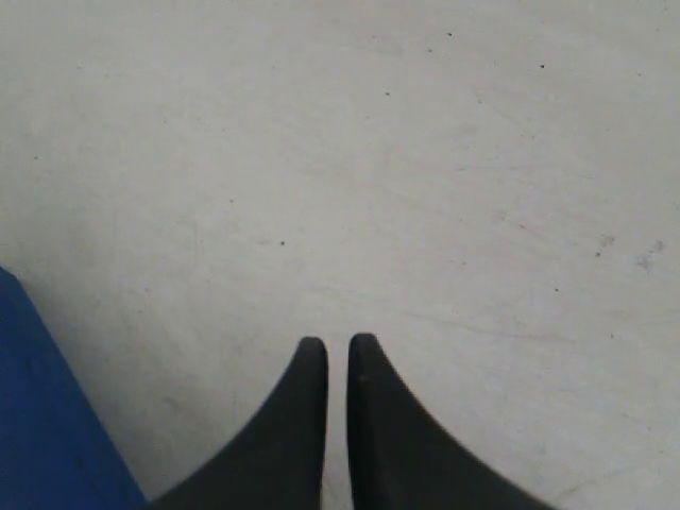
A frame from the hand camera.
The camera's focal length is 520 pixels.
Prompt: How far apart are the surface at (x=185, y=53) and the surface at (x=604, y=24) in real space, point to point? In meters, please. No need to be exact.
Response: ~0.18 meters

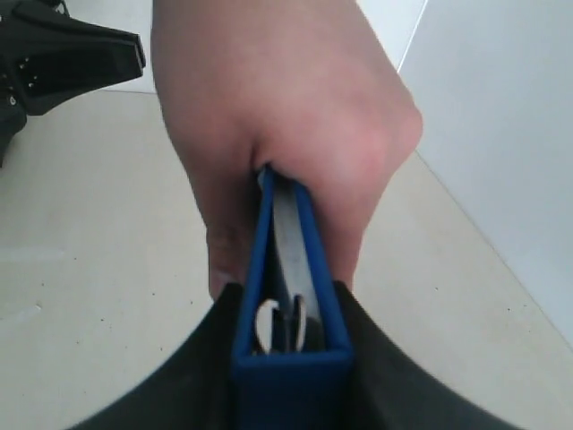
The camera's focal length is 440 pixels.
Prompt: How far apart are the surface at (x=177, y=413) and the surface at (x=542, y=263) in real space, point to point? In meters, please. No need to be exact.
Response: ~0.65 meters

